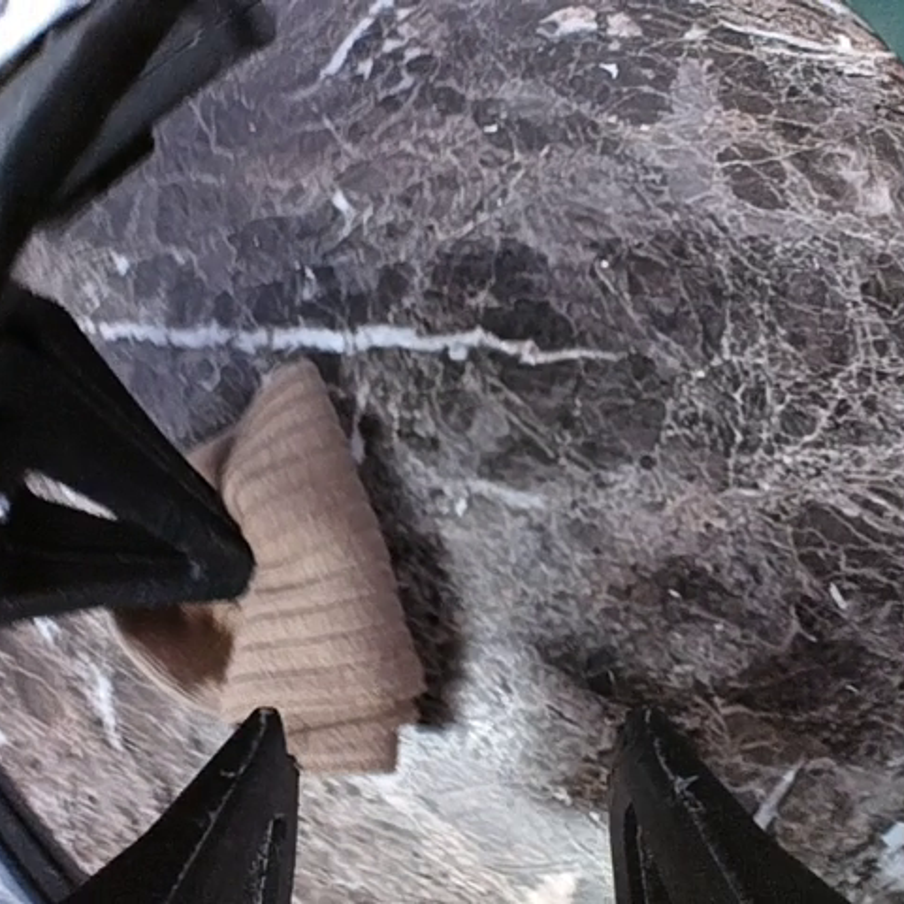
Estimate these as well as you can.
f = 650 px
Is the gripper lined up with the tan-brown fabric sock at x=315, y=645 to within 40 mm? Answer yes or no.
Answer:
Yes.
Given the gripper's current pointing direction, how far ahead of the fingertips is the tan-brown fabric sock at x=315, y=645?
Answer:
~1.3 in.
